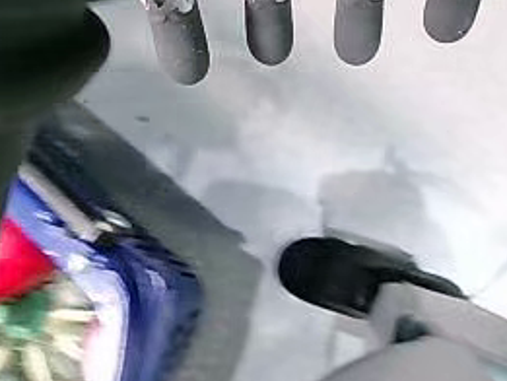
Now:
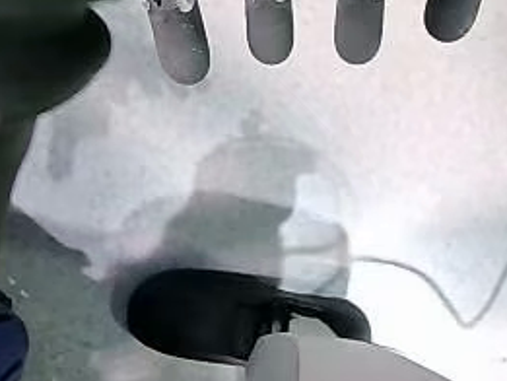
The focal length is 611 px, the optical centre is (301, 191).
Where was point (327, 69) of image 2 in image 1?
[437, 82]
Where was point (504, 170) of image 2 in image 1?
out of view
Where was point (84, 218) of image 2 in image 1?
[242, 205]
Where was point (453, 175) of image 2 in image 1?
out of view
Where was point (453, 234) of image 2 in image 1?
out of view
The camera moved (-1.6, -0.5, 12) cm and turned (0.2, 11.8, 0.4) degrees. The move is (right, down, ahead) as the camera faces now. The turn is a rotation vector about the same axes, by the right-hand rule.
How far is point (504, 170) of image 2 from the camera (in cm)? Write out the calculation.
Same point in image 1: out of view, so can't triangulate
Depth by eye ≈ 55.8 cm
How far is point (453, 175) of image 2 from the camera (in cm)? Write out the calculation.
Same point in image 1: out of view, so can't triangulate
Depth by eye ≈ 55.3 cm
